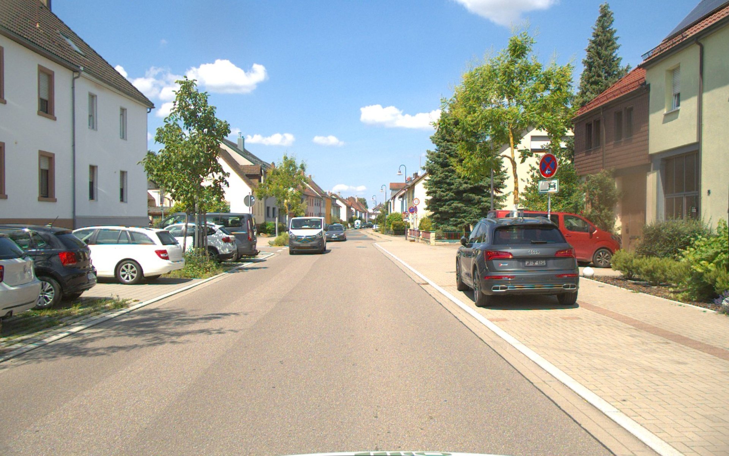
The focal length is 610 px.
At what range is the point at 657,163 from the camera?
2125 cm

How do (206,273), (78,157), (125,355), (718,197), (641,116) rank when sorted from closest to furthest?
1. (125,355)
2. (718,197)
3. (206,273)
4. (641,116)
5. (78,157)

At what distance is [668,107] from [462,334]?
1550 cm

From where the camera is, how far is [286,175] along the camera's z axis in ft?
159

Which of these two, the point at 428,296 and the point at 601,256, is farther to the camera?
the point at 601,256

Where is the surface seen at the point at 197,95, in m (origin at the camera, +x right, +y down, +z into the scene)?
(-5.38, -3.80, 19.05)

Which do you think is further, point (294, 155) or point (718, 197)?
point (294, 155)

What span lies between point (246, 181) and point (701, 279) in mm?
59385

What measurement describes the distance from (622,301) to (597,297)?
59cm

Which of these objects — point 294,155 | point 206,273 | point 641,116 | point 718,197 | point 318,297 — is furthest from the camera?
point 294,155

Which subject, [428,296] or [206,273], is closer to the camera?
[428,296]

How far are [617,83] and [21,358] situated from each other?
88.4 feet

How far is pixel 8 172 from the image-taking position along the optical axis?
20.9 meters

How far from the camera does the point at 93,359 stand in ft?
23.5

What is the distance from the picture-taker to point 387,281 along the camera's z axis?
16834 mm

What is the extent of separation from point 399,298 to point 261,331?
4.69 meters

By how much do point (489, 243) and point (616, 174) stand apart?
1563 centimetres

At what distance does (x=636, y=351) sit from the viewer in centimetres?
744

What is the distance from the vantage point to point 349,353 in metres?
7.26

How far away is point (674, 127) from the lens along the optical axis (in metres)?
19.9

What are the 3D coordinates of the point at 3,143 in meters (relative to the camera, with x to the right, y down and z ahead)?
(-12.32, -2.58, 20.57)

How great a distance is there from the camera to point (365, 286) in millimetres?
15492

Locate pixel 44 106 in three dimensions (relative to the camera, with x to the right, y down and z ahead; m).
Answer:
(-12.77, -4.40, 24.03)
